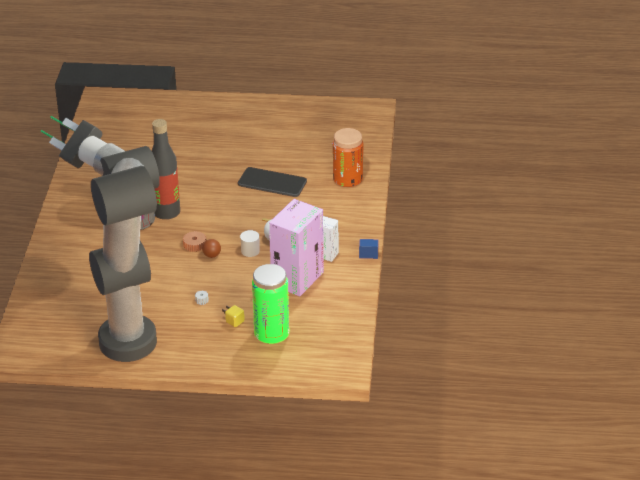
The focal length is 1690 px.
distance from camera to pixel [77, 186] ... 3.75 m
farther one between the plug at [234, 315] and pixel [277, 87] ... Pixel [277, 87]
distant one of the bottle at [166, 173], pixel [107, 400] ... Pixel [107, 400]
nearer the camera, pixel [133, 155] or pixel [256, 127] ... Pixel [133, 155]
